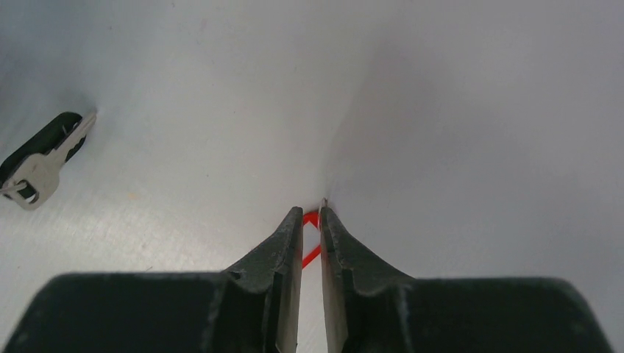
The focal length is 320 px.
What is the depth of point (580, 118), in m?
0.19
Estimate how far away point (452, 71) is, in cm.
17.6
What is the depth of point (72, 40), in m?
0.16
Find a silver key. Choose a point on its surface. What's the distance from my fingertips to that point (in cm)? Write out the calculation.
Where the fingertips would meet: at (310, 213), depth ≈ 14.9 cm
Silver key: at (37, 172), depth ≈ 13.3 cm
Ahead = object depth - fingertip depth = 13.3 - 14.9 = -1.6 cm
Right of the fingertips ≈ -11.6 cm
Down from the fingertips ≈ -1.9 cm
Total distance = √(ahead² + right² + down²) = √((-1.6)² + (-11.6)² + (-1.9)²) = 11.9 cm
